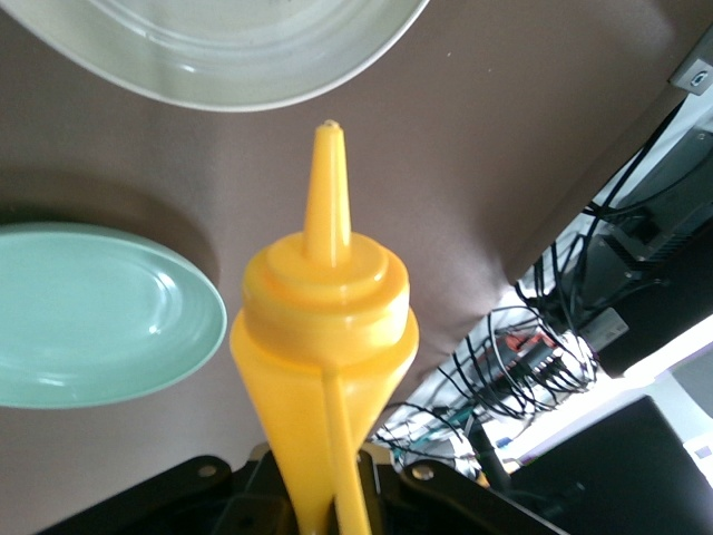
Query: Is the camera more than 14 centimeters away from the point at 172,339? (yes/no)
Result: Yes
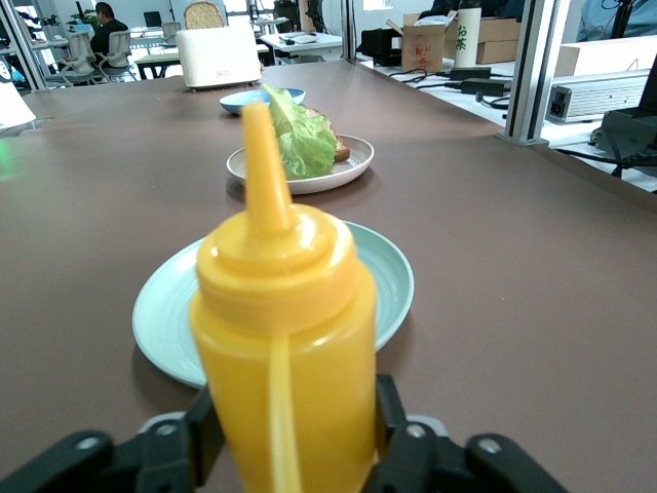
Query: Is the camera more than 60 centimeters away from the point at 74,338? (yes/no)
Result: No
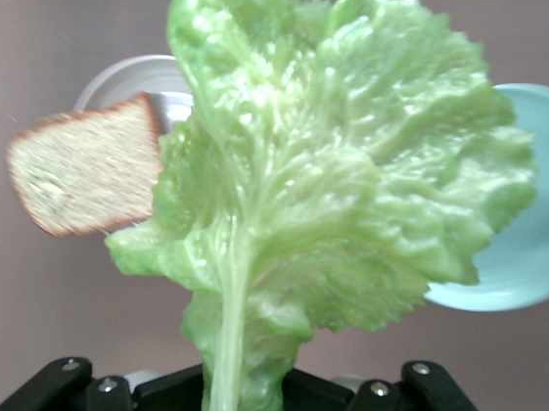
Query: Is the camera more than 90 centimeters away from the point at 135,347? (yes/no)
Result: No
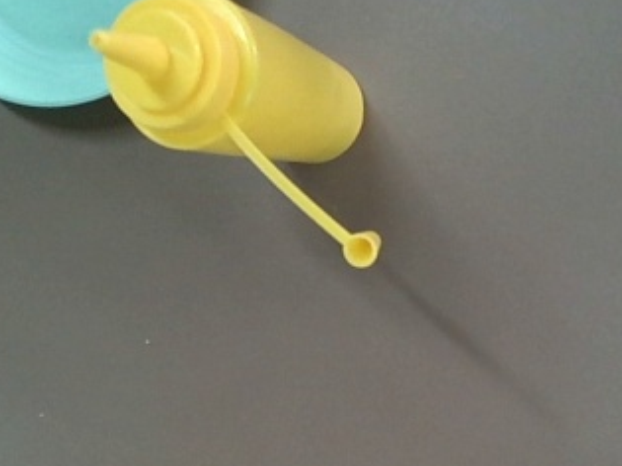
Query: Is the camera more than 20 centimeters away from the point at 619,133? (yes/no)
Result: Yes
